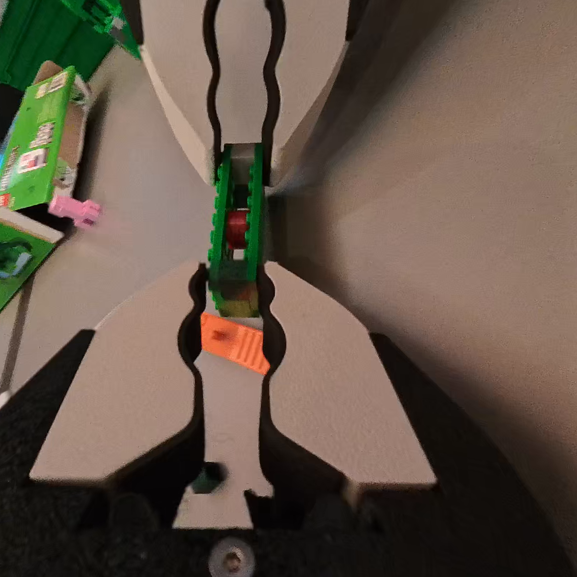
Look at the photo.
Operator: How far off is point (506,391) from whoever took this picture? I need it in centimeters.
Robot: Point (506,391) sits about 10.3 cm away.
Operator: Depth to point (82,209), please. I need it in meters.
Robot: 0.338 m or so.
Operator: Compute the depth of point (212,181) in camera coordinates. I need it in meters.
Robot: Maybe 0.158 m.
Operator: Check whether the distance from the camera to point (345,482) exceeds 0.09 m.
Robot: No
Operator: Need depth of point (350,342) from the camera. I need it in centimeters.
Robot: Point (350,342) sits about 9.5 cm away.
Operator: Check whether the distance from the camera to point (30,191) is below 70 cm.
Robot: Yes
